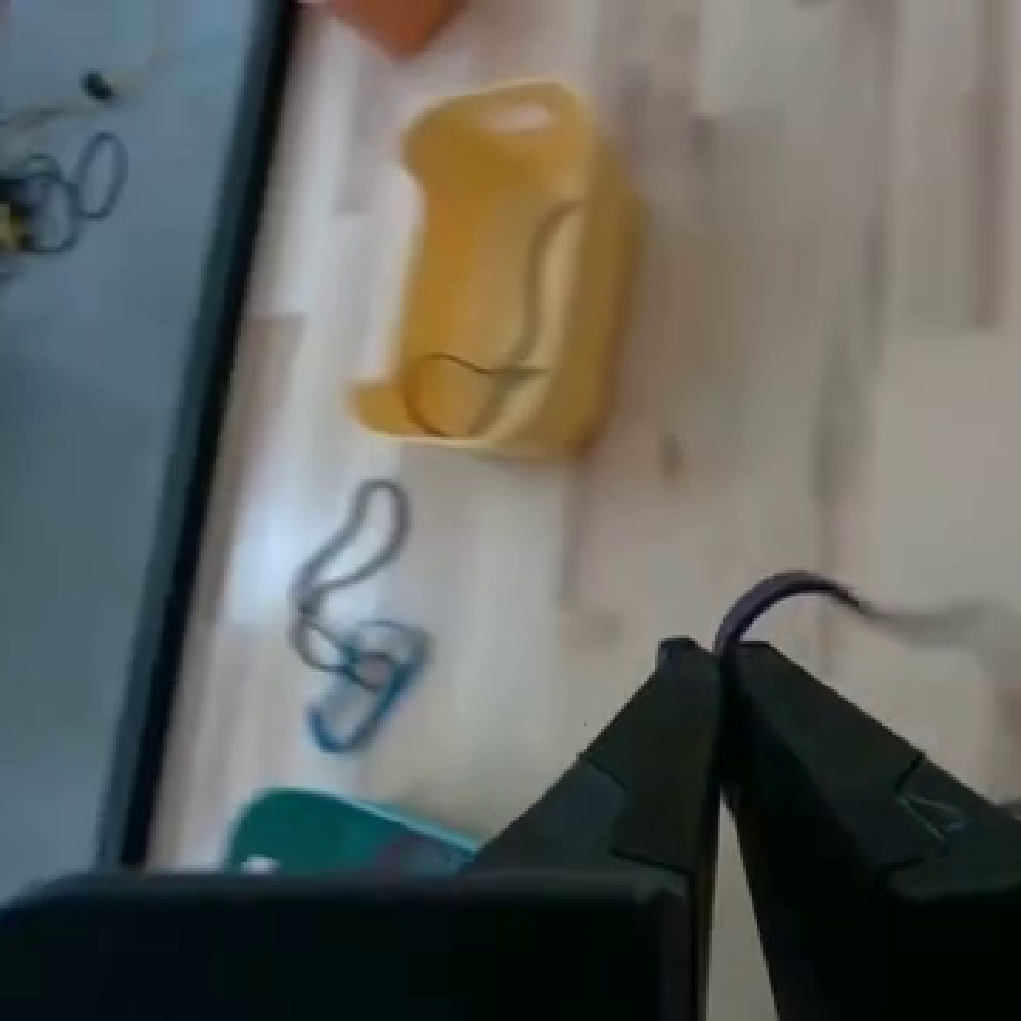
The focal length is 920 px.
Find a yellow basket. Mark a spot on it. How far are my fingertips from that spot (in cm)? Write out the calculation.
Where the fingertips would meet: at (725, 680), depth ~ 11.0 cm
Yellow basket: at (497, 384), depth ~ 42.3 cm
Forward = object depth - fingertip depth = 42.3 - 11.0 = 31.3 cm
Right of the fingertips ~ -7.6 cm
Down from the fingertips ~ -8.1 cm
Total distance = sqrt(forward**2 + right**2 + down**2) = sqrt(31.3**2 + (-7.6)**2 + (-8.1)**2) = 33.2 cm
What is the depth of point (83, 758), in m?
1.814
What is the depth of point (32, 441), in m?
2.101
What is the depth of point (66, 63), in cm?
236.1
